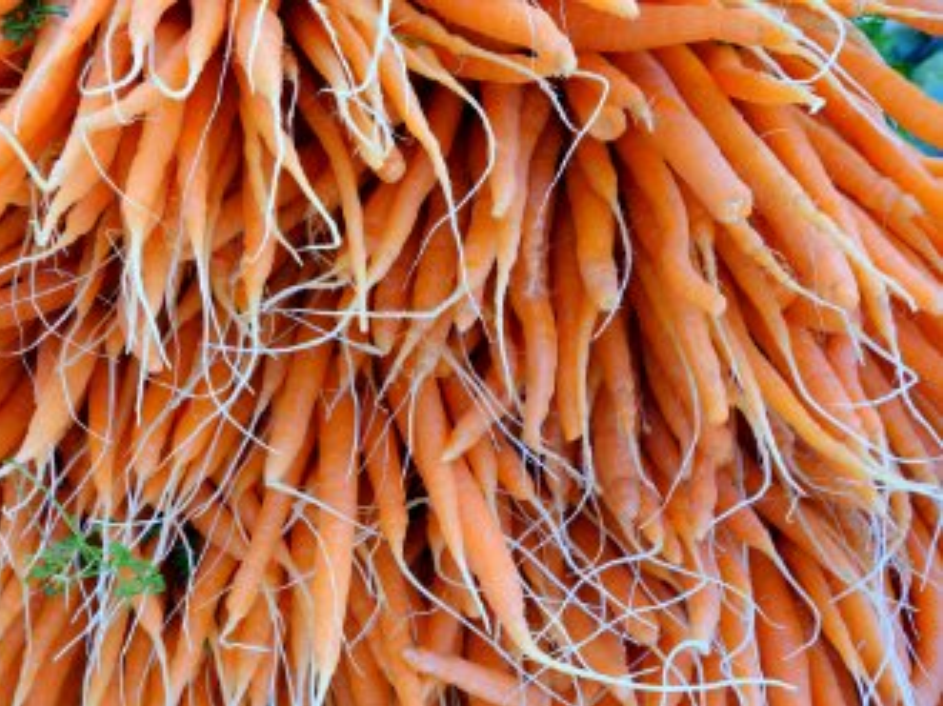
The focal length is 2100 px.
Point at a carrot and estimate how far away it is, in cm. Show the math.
Location: (335, 533)
Edges: (324, 684), (341, 393)
Apparent size = √((341 - 324)² + (684 - 393)²) = 291 px
Real size ≈ 11.5 cm
Depth = focal length × real size / apparent size = 2100 × 11.5 / 291 = 83.0 cm
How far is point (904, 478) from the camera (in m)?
0.831
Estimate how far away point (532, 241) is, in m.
0.820
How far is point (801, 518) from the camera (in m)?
0.845
